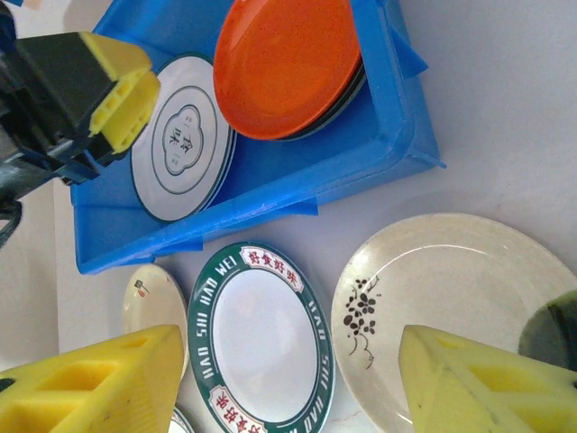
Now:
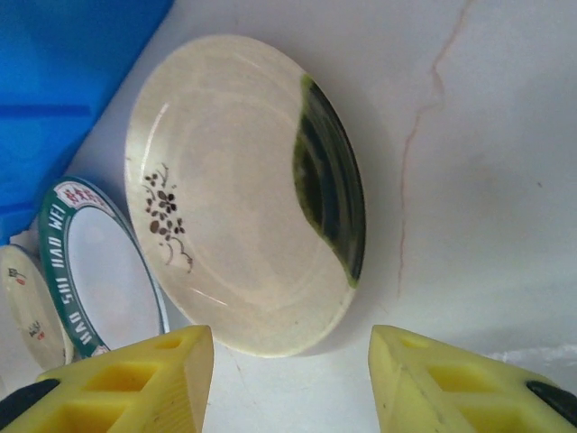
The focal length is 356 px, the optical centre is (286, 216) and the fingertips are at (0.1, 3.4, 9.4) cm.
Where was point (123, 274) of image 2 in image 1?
[281, 338]
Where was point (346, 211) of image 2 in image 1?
out of view
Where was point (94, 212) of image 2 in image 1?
[271, 278]
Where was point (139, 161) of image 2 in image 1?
[358, 268]
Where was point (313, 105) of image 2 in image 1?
[573, 307]
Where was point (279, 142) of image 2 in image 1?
[513, 309]
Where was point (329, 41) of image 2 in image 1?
out of view
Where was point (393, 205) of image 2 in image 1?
out of view
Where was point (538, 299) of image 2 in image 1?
out of view
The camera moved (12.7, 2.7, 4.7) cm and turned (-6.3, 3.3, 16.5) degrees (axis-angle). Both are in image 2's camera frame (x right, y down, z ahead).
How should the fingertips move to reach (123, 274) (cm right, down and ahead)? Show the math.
Match in image 1: (281, 338)
Lens distortion: small
Corrected for the turn = (281, 338) rotated by (6.3, -3.3, -16.5) degrees = (290, 296)
Disparity in x = 290 - 123 = 167 px
Pixels from centre = 290 - 286 = 4 px
Depth = (focal length * move right - pixels from centre * move ahead) / disparity = (356 * 12.7 - 4 * 4.7) / 167 = (4521.2 - 18.8) / 167 = 4502.4 / 167 = 27.0 cm
Right of the camera = (x - centre x) * depth / focal length = (123 - 286) * 27.0 / 356 = -12.4 cm
Down from the camera = (y - centre y) * depth / focal length = (274 - 216) * 27.0 / 356 = 4.4 cm
Offset = (right, down, depth) - fingertips = (-12.4, 4.4, 27.0) - (0.1, 3.4, 9.4) = (-12.5, 1.0, 17.6) cm
Between the fingers? no
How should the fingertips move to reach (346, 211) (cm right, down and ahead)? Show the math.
Match in image 1: out of view, so can't triangulate
Depth by eye ≈ 13.5 cm
Right of the camera = (x - centre x) * depth / focal length = (346 - 286) * 13.5 / 356 = 2.3 cm
Down from the camera = (y - centre y) * depth / focal length = (211 - 216) * 13.5 / 356 = -0.2 cm
Offset = (right, down, depth) - fingertips = (2.3, -0.2, 13.5) - (0.1, 3.4, 9.4) = (2.2, -3.6, 4.1) cm
Between the fingers? no
